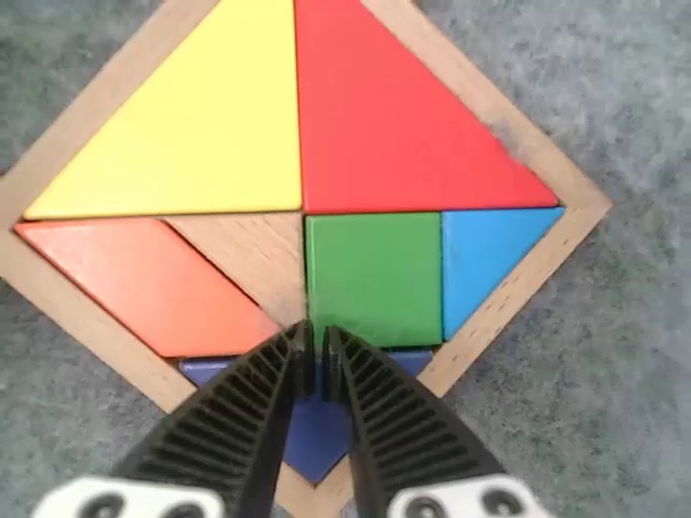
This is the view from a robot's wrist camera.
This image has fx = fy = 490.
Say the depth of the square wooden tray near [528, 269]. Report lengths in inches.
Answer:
About 5.7 in.
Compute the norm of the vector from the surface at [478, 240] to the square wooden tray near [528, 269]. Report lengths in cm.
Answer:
roughly 1.7 cm
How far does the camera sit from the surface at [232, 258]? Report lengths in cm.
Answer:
The surface at [232, 258] sits about 13.9 cm away.
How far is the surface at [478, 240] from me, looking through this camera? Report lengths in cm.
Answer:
It's about 14.5 cm away.
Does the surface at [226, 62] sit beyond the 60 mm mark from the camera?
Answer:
yep
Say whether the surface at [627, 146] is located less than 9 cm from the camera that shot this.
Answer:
nope
